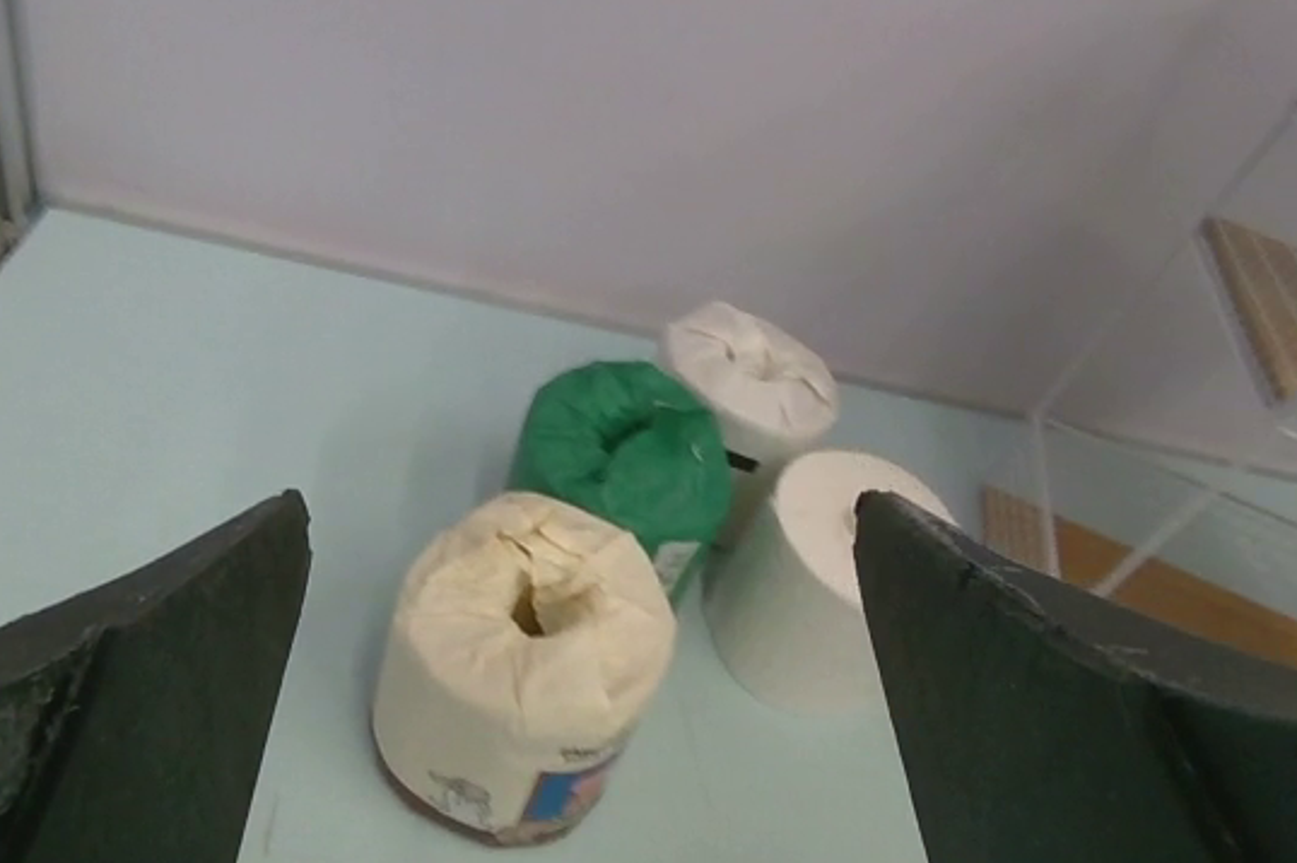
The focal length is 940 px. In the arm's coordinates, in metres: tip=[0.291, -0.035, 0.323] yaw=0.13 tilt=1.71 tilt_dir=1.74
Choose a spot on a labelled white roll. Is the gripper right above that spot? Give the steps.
Labelled white roll: pixel (770, 391)
Going straight down, the gripper lands: below the picture
Offset right in the picture ≈ 0.162 m
Offset up in the picture ≈ 0.291 m
Picture right, in the arm's axes = (cos(yaw), sin(yaw)) = (cos(0.13), sin(0.13)) = (0.992, 0.130)
Picture up, in the arm's axes = (-sin(yaw), cos(yaw)) = (-0.130, 0.992)
Move = offset right × picture right + offset up × picture up = 0.162 × (0.992, 0.130) + 0.291 × (-0.130, 0.992) = (0.123, 0.310) m
Target = tip + move = (0.291, -0.035) + (0.123, 0.310) = (0.414, 0.275) m
Length of the move = √(0.123² + 0.310²) = 0.334 m
Lined up (within 0.02 m)? 0.334 ≥ 0.02, so no
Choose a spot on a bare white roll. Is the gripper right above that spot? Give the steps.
Bare white roll: pixel (782, 606)
Going straight down, the gripper lands: below the picture
Offset right in the picture ≈ 0.171 m
Offset up in the picture ≈ 0.182 m
Picture right, in the arm's axes = (cos(yaw), sin(yaw)) = (cos(0.13), sin(0.13)) = (0.992, 0.130)
Picture up, in the arm's axes = (-sin(yaw), cos(yaw)) = (-0.130, 0.992)
Move = offset right × picture right + offset up × picture up = 0.171 × (0.992, 0.130) + 0.182 × (-0.130, 0.992) = (0.146, 0.203) m
Target = tip + move = (0.291, -0.035) + (0.146, 0.203) = (0.437, 0.168) m
Length of the move = √(0.146² + 0.203²) = 0.250 m
Lined up (within 0.02 m)? 0.250 ≥ 0.02, so no
